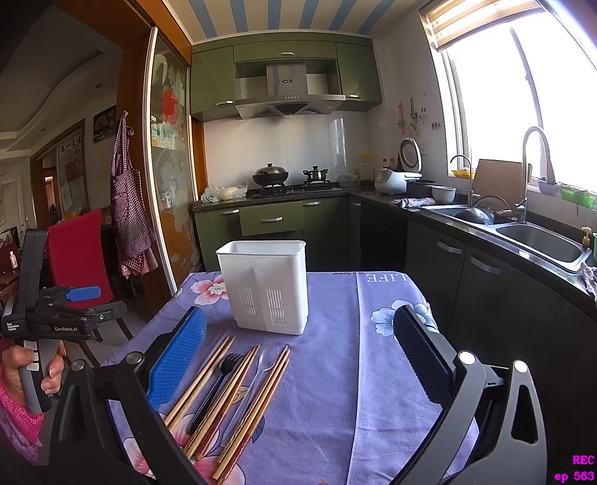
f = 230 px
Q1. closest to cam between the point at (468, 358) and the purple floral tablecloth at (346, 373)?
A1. point at (468, 358)

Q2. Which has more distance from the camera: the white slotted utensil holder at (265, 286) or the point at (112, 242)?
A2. point at (112, 242)

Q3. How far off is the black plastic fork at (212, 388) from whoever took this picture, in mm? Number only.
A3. 270

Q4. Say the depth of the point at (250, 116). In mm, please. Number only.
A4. 1953

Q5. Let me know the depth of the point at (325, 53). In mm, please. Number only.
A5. 1532

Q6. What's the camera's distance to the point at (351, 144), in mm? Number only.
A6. 2219

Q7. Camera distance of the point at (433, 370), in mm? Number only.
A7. 67

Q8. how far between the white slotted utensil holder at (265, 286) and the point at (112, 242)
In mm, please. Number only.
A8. 2139

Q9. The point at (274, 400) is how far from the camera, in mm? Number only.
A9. 256

